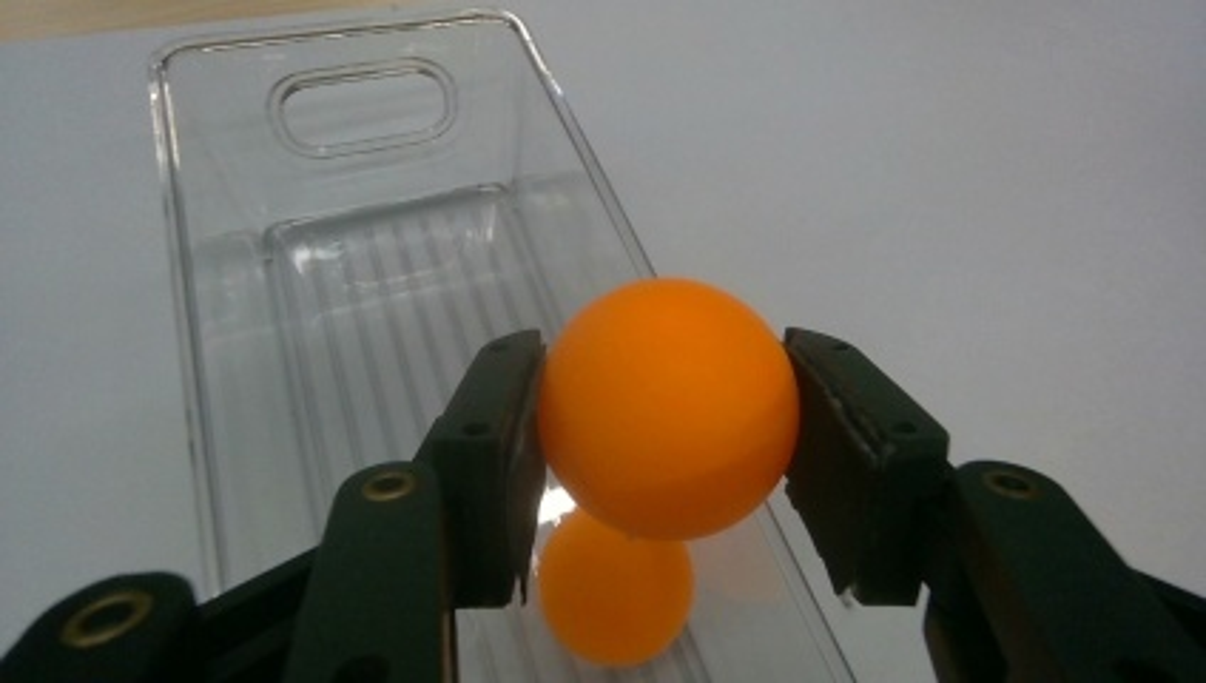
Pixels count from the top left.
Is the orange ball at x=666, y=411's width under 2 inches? Yes.
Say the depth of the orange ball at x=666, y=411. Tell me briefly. The orange ball at x=666, y=411 sits 3.1 inches from the camera.
